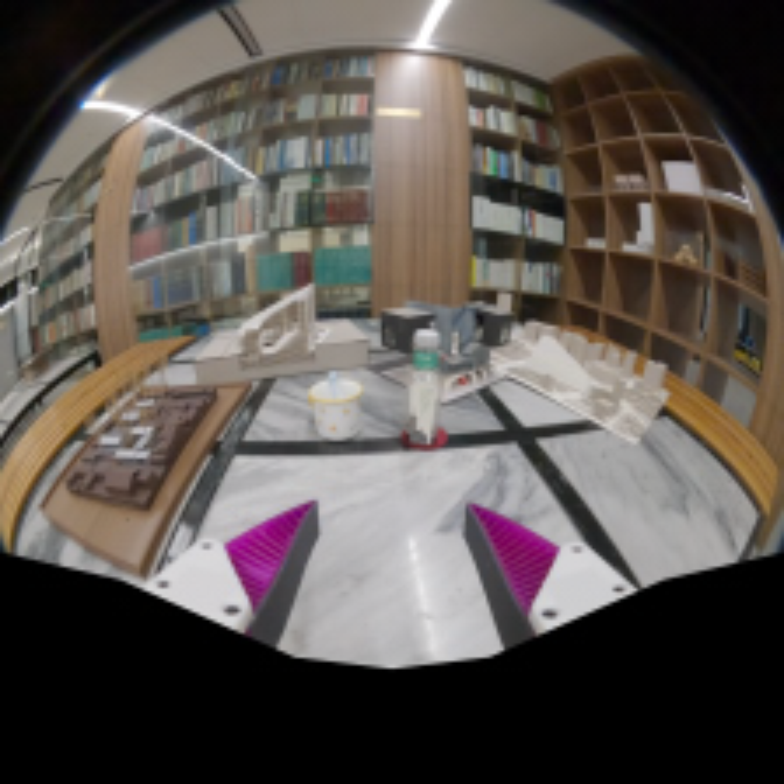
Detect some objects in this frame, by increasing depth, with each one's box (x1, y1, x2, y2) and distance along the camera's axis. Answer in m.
- clear plastic bottle: [406, 329, 441, 444]; 0.508 m
- white cup: [308, 378, 364, 441]; 0.548 m
- black box: [382, 308, 434, 354]; 0.754 m
- black box: [476, 304, 514, 346]; 0.755 m
- white architectural model: [494, 322, 668, 444]; 0.838 m
- white architectural model: [238, 284, 326, 368]; 0.901 m

